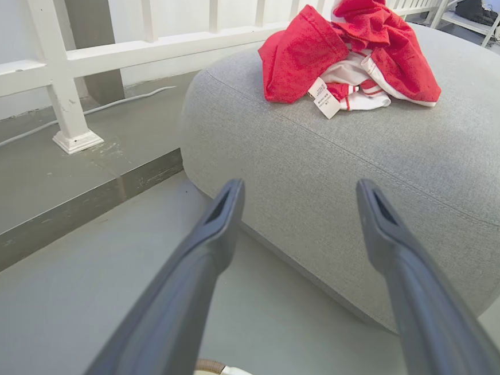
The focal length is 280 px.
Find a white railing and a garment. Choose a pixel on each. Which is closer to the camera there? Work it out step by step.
White railing: pixel (12, 73), depth ≈ 43.8 cm
Garment: pixel (361, 46), depth ≈ 35.8 cm
Compare the depths: 35.8 < 43.8
Closer to the camera: garment
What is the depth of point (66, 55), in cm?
51.1
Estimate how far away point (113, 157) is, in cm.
59.2
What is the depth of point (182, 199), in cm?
64.0
